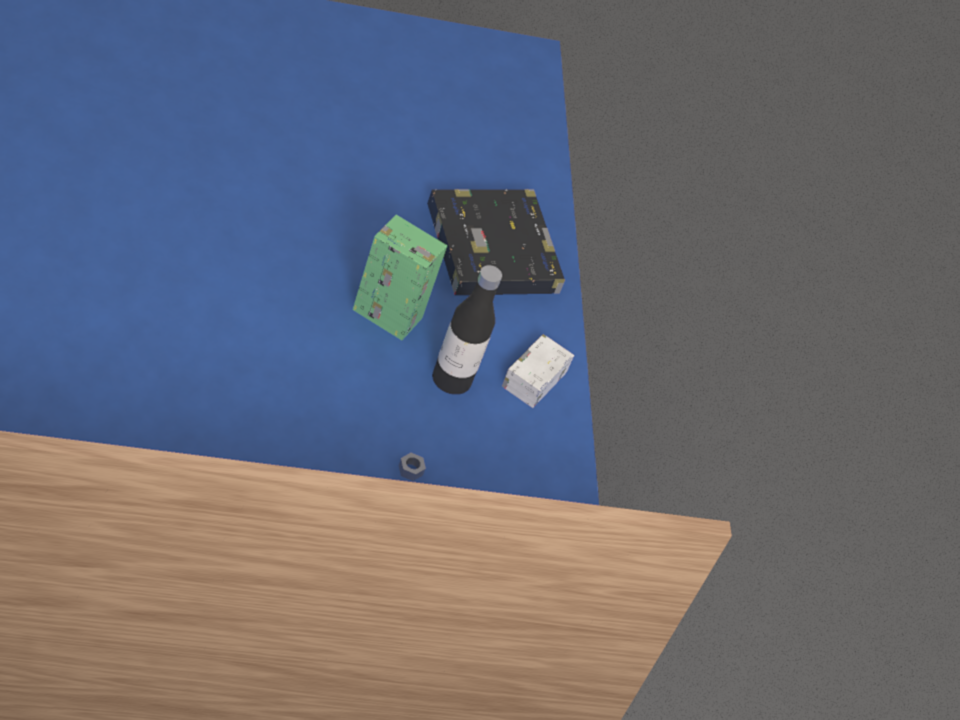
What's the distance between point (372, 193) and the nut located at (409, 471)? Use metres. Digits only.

0.55

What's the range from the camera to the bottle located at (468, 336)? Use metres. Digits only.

2.73

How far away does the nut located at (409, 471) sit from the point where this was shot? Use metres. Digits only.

2.69

